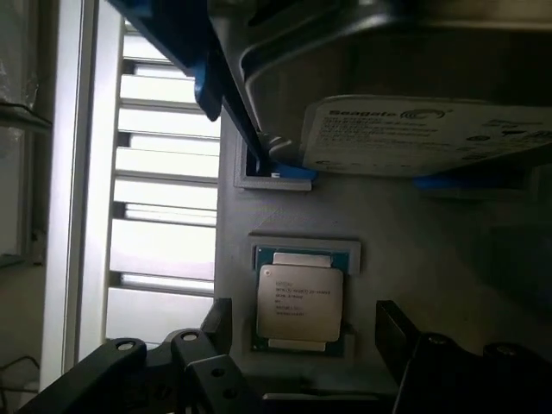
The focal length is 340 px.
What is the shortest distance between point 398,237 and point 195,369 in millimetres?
130

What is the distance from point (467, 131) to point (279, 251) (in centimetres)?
11.2

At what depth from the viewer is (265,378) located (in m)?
0.182

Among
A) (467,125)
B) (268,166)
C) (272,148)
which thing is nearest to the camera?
(467,125)

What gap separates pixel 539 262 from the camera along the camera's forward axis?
0.140 metres

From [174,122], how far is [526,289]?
0.192 m

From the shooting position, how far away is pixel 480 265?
177mm

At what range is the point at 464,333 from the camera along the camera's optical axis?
0.587ft

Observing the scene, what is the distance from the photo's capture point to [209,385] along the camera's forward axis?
3.03 inches

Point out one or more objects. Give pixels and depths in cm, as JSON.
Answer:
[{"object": "cpu", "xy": [300, 300], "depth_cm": 16.9}]

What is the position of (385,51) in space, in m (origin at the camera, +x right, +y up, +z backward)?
(0.013, 0.019, -0.041)

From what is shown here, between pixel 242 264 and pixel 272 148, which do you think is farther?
pixel 242 264

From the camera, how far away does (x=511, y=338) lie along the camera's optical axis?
17.7cm

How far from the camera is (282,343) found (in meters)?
0.172

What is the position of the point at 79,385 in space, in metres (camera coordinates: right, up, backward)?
(-0.045, -0.040, -0.077)

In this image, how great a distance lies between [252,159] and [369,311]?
0.336 feet

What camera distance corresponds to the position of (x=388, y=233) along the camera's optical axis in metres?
0.178

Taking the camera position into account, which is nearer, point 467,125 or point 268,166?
point 467,125
